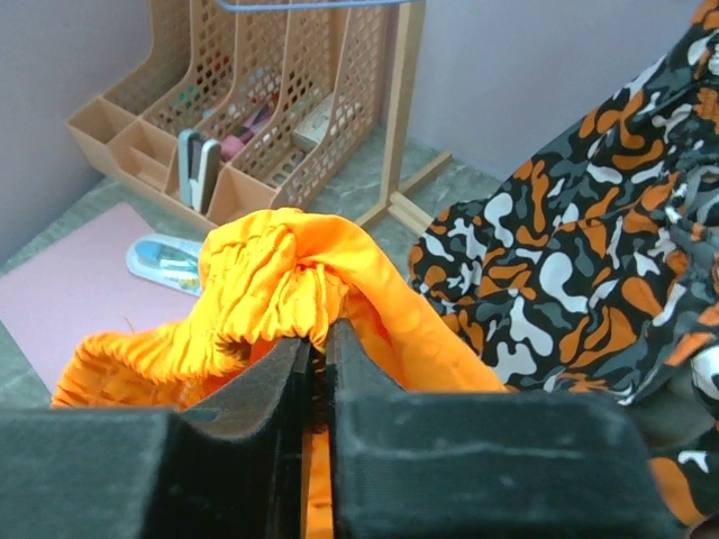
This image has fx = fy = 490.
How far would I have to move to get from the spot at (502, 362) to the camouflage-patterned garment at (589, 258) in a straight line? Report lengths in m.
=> Around 0.125 metres, point to point.
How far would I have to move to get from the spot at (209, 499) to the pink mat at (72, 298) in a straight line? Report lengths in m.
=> Around 0.682 metres, point to point.
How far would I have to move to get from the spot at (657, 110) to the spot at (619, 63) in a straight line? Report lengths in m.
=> Around 0.184 metres, point to point.
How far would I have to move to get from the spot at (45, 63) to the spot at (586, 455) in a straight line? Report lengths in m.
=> Around 0.753 metres, point to point.
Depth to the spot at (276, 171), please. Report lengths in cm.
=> Looks like 73.2 centimetres.
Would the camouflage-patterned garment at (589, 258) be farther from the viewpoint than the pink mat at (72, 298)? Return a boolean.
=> False
